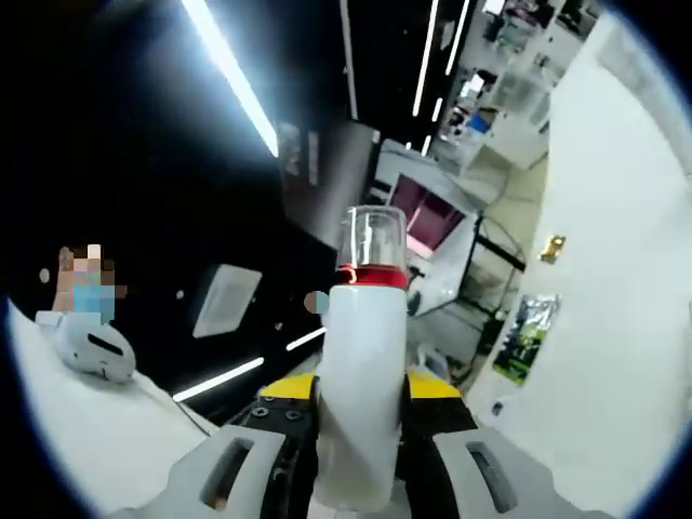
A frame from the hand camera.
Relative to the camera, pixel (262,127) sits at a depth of 61.8 inches.
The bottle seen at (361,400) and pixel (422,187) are 23.1 inches apart.
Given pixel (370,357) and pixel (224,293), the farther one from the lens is pixel (224,293).
